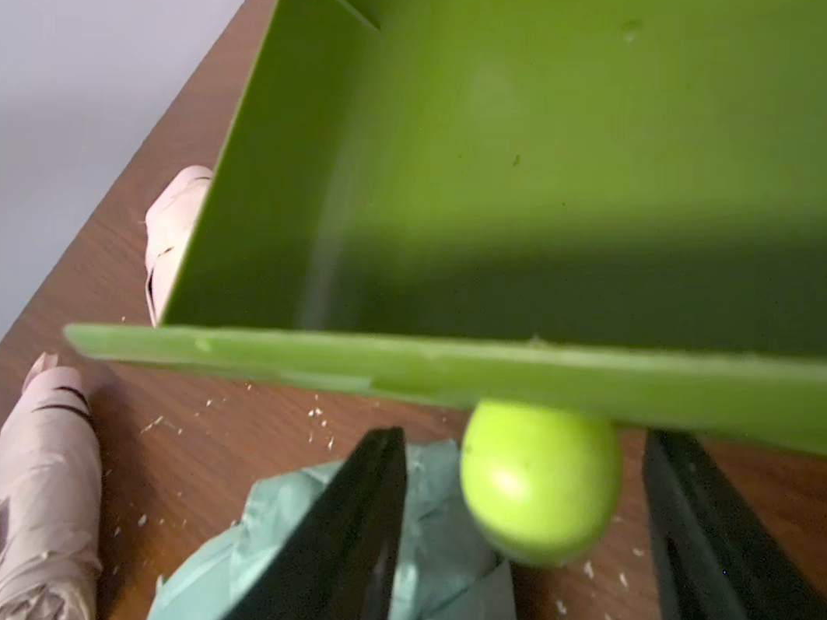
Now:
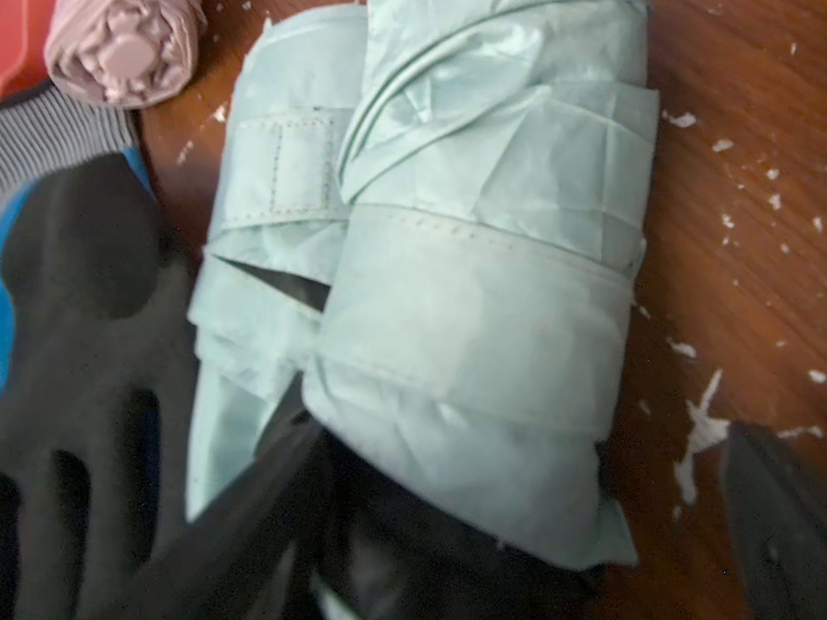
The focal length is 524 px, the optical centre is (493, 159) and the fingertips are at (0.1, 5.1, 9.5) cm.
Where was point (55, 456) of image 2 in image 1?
out of view
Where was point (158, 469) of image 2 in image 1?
out of view
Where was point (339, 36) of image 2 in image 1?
[216, 576]
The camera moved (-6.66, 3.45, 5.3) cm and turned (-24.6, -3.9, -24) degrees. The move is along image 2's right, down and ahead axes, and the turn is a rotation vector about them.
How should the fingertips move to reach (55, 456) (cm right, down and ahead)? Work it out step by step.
Same point in image 1: out of view, so can't triangulate
Depth by eye ≈ 17.2 cm
Right of the camera ≈ -14.5 cm
Down from the camera ≈ 9.1 cm
Offset = (right, down, depth) − fingertips = (-14.5, 9.1, 17.2) − (0.1, 5.1, 9.5) = (-14.6, 4.0, 7.7) cm
Between the fingers? no
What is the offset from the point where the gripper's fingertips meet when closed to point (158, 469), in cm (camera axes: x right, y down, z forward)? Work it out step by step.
Same point in image 1: out of view, so can't triangulate
Depth by eye ≈ 16.6 cm
Right of the camera ≈ -10.7 cm
Down from the camera ≈ 9.2 cm
Offset = (right, down, depth) − fingertips = (-10.7, 9.2, 16.6) − (0.1, 5.1, 9.5) = (-10.8, 4.1, 7.1) cm
Between the fingers? no
